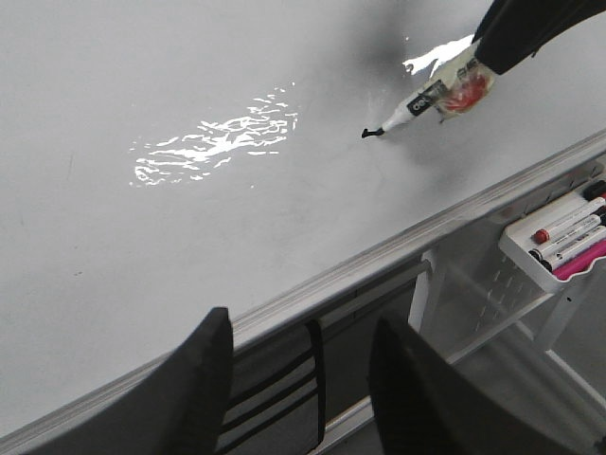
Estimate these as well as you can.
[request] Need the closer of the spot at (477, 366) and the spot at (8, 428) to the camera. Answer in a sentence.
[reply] The spot at (8, 428) is in front.
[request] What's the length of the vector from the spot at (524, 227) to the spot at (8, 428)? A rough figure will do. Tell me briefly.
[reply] Approximately 51 cm.
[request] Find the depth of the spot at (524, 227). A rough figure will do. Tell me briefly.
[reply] About 54 cm from the camera.
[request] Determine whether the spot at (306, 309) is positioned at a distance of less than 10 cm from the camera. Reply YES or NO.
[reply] NO
